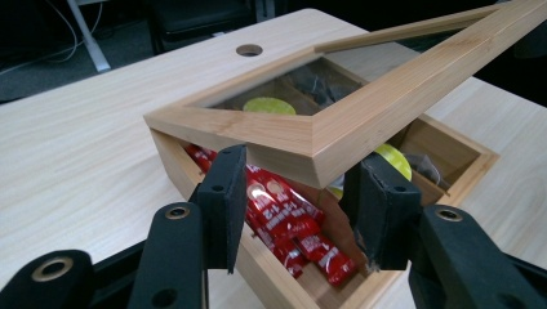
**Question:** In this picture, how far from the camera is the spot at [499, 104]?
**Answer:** 426mm

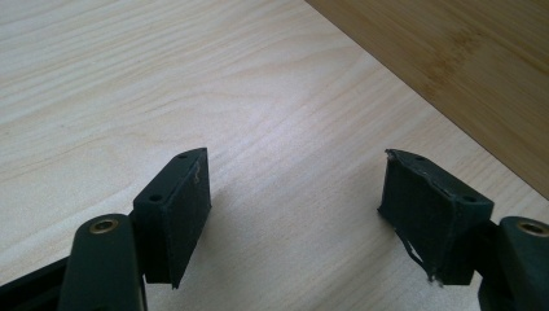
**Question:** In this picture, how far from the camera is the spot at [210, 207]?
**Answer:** 103mm

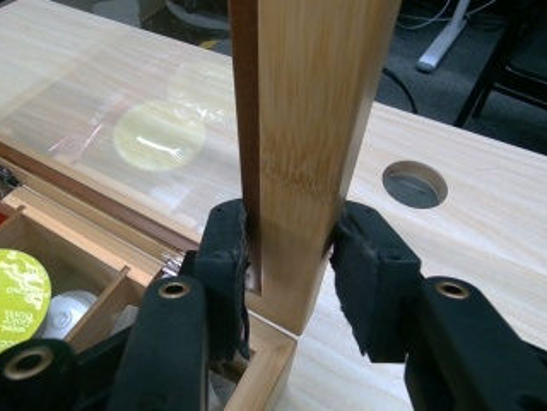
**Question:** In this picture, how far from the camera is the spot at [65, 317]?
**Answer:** 179mm

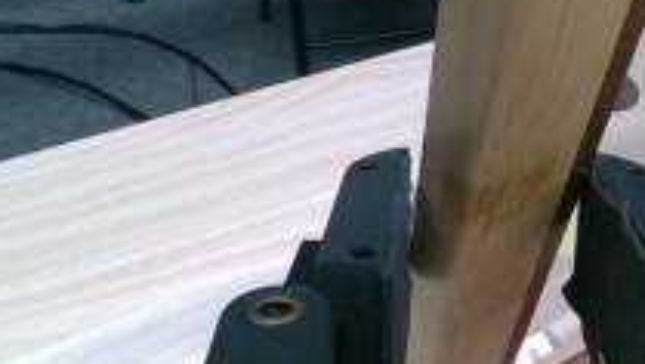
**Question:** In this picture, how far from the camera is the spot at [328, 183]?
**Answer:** 353mm

